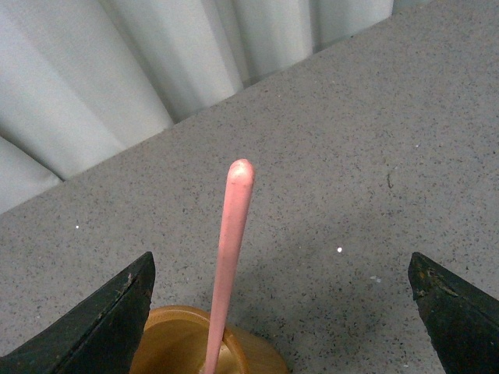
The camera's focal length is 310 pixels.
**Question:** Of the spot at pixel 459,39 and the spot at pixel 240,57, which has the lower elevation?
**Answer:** spot at pixel 459,39

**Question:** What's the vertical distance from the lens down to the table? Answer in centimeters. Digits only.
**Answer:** 28

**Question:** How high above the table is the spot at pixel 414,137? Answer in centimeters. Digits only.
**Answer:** 0

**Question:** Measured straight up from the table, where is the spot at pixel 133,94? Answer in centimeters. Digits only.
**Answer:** 6

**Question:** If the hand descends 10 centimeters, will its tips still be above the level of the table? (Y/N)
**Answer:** Y

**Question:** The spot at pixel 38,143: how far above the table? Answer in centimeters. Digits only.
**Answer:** 5

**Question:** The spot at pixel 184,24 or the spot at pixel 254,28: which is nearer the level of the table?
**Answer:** spot at pixel 254,28

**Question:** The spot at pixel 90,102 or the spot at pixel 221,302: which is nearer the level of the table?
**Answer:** spot at pixel 90,102

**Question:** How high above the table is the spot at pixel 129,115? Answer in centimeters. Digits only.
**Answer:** 4

